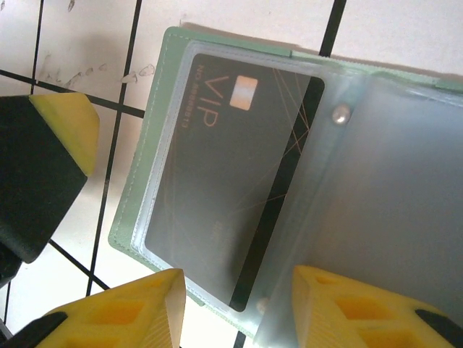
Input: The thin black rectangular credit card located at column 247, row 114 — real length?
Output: About 87 millimetres
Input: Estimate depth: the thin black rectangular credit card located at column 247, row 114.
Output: About 102 millimetres
